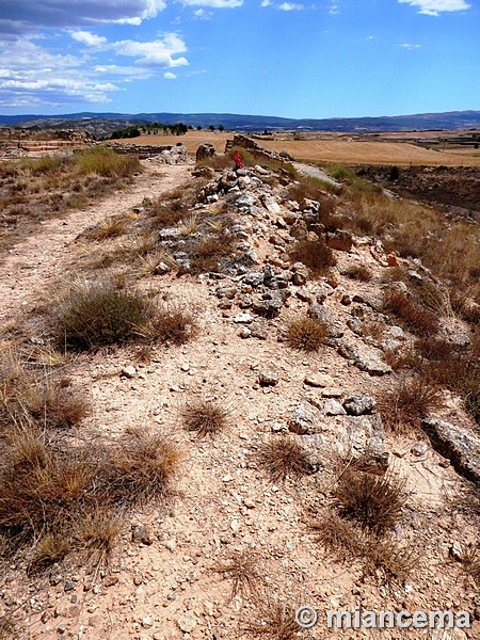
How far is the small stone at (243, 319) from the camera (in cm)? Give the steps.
Edges: (234, 318), (254, 319)
True span ≈ 25.1 cm
Span in pixels = √((254 − 234)² + (319 − 318)²) = 20 px
Focal length ≈ 400 px
Distance from the camera = focal length × true span / span in pixels = 400 × 25.1 / 20 = 502.0 cm
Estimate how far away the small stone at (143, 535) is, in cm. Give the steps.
Edges: (131, 538), (152, 538)
True span ≈ 13.8 cm
Span in pixels = 152 − 131 = 21 px
Distance from the camera = focal length × true span / span in pixels = 400 × 13.8 / 21 = 262.9 cm
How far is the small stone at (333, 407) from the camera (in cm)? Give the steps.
Edges: (323, 410), (345, 410)
True span ≈ 20.6 cm
Span in pixels = 345 − 323 = 22 px
Distance from the camera = focal length × true span / span in pixels = 400 × 20.6 / 22 = 374.5 cm
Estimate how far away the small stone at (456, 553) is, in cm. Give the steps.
Edges: (456, 541), (456, 561)
True span ≈ 13.7 cm
Span in pixels = 561 − 541 = 20 px
Distance from the camera = focal length × true span / span in pixels = 400 × 13.7 / 20 = 274.0 cm
